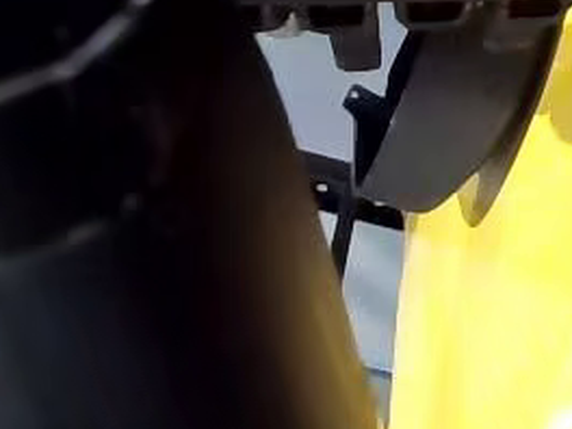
Of the spot at x=570, y=323 and the spot at x=404, y=83, the one farther from the camera is the spot at x=404, y=83.
The nearer to the camera, of the spot at x=300, y=423 and the spot at x=553, y=204, is the spot at x=300, y=423.
The depth at the spot at x=523, y=399 is 0.156 m.
The estimated depth of the spot at x=525, y=183 from the camera is 0.182 m.
